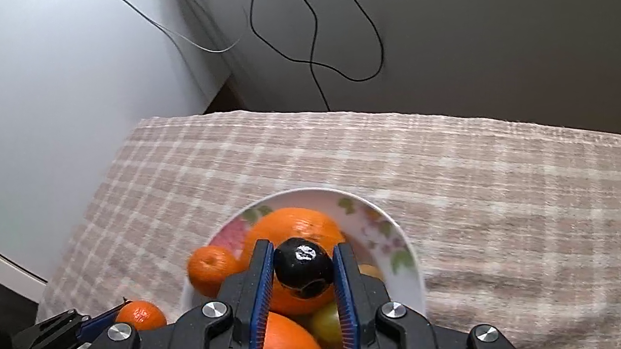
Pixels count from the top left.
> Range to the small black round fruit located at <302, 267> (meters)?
approx. 0.114 meters
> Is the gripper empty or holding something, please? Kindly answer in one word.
Holding
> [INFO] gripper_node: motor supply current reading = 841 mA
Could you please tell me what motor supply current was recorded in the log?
The recorded motor supply current was 841 mA.
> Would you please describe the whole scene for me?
A black robotic gripper holds a shiny, dark round object above a white floral dish containing orange and yellowish-green fruit. The dish sits on a beige and pinkish checked cloth, with another small orange fruit near the lower left. Thin cables hang against a grey background.
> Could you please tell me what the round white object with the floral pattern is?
It is a plate or shallow dish.
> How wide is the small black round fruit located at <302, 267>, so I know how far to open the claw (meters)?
approx. 0.025 meters
